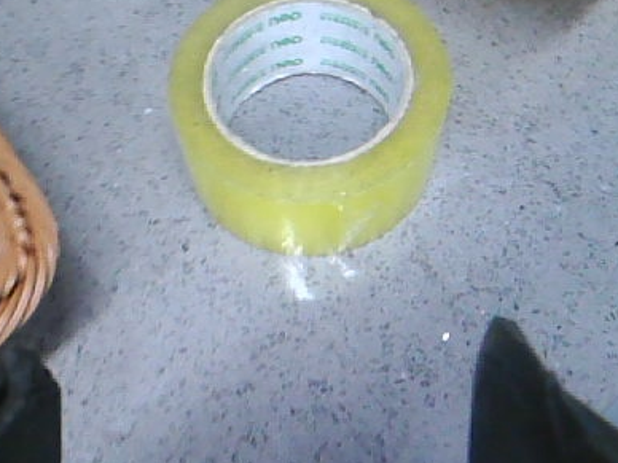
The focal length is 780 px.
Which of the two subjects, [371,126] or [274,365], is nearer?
[274,365]

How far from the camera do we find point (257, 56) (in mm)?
342

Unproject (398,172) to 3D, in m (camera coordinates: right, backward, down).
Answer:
(0.033, -0.286, -0.022)

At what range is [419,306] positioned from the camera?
1.019ft

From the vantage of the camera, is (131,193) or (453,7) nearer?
(131,193)

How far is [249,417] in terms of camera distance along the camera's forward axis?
292 millimetres

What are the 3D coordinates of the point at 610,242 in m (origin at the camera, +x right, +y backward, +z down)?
(0.122, -0.321, 0.005)

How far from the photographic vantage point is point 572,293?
0.311 metres

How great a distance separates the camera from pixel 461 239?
32.4cm

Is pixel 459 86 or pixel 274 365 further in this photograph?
pixel 459 86

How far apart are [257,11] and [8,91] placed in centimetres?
12.9

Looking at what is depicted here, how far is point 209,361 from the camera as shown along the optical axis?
30.2cm

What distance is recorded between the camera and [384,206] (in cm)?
30.1

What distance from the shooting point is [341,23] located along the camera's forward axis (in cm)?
33.0

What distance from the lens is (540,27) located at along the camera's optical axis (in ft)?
1.221

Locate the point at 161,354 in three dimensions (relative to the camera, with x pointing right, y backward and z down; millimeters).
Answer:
(-58, -304, 48)

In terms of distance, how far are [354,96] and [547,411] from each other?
0.903 feet

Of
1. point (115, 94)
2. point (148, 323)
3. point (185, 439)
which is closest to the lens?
point (185, 439)

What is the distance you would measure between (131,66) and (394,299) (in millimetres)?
169

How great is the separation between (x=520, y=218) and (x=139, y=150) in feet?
0.550

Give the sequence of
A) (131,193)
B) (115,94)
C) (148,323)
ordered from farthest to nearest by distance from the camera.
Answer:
(115,94) > (131,193) > (148,323)

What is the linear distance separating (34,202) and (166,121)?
0.351ft

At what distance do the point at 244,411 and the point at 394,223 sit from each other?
98 mm
